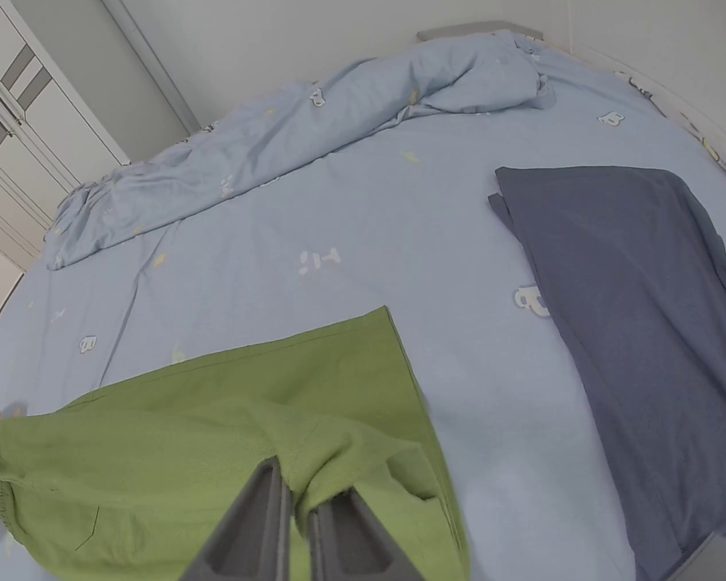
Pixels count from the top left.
**distance from camera to point (92, 530)? Report lengths in centimetres. Tell me briefly.**
Somewhere near 14.6 centimeters.

**Distance from point (528, 504) to point (31, 224)? Report lengths in centimetres. Tell me briefly.**
Around 217.9 centimeters, point to point.

**Is it more than 32 centimeters from the camera to point (544, 371)? Return a boolean.**
false

**Between point (92, 530) and point (513, 192), what's the distance? Report lengths in centimetres. Tell me briefly.**
Just about 56.0 centimeters.

